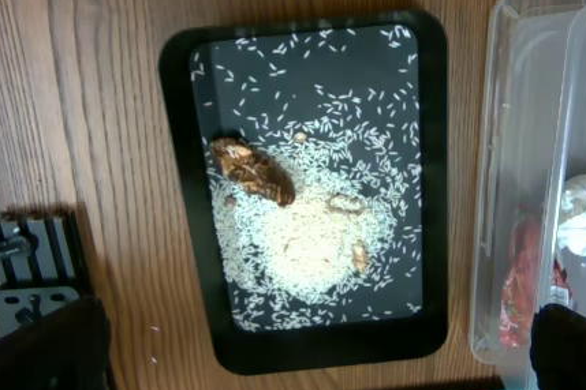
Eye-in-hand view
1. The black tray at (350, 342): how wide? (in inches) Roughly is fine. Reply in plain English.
About 8 inches, judging by the image.
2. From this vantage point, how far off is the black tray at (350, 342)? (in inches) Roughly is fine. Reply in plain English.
Somewhere near 15 inches.
